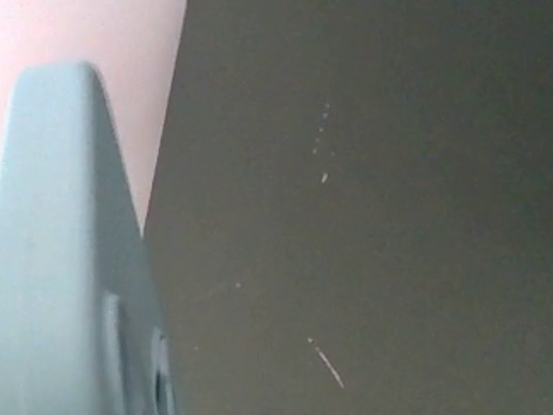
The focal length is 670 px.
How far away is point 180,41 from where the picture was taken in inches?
23.78

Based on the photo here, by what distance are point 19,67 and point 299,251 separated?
0.34 metres

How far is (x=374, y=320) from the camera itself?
1.090ft

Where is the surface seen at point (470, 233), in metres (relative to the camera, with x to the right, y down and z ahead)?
(0.080, 0.011, 0.287)

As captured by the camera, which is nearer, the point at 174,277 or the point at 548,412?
the point at 548,412

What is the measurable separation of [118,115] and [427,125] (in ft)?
1.27

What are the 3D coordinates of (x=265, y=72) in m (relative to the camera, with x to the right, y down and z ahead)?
(-0.008, -0.089, 0.458)

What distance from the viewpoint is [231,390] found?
0.46 m

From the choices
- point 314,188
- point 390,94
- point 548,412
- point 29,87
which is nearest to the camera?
point 29,87

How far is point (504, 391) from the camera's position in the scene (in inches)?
10.31

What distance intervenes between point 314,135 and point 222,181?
0.398 ft

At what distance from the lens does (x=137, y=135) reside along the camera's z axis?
645mm

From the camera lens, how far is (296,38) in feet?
1.41

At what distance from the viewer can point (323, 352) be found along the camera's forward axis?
366mm

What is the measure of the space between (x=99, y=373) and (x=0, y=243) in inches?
0.65

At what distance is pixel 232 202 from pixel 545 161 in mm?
259

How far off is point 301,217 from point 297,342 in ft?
0.24

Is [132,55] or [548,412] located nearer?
[548,412]

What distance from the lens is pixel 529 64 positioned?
27.3 cm

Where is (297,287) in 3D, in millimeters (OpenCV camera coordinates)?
(12, 48, 396)

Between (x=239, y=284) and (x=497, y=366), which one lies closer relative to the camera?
(x=497, y=366)

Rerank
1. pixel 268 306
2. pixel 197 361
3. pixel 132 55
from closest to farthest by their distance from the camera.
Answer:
pixel 268 306, pixel 197 361, pixel 132 55

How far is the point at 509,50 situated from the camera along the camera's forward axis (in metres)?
0.28
